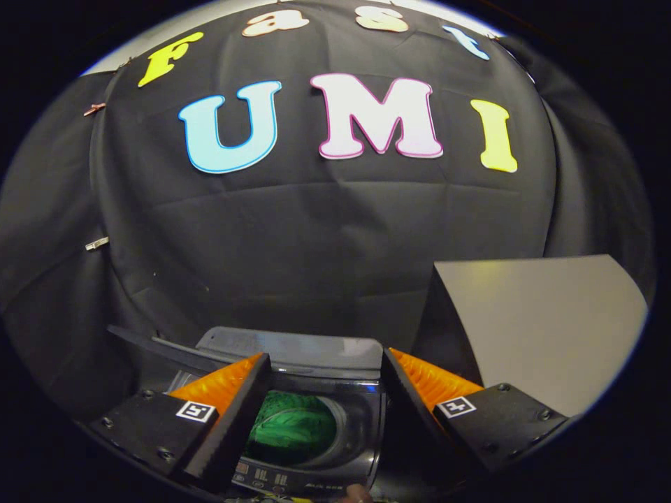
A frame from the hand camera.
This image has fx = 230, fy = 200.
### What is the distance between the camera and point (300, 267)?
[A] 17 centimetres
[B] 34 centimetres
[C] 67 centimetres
[C] 67 centimetres

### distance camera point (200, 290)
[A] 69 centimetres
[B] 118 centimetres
[A] 69 centimetres

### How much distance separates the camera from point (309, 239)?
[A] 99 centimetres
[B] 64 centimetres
[B] 64 centimetres

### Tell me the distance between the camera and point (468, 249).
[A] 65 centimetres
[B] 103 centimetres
[A] 65 centimetres

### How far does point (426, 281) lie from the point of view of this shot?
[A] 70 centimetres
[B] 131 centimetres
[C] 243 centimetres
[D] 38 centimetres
[A] 70 centimetres

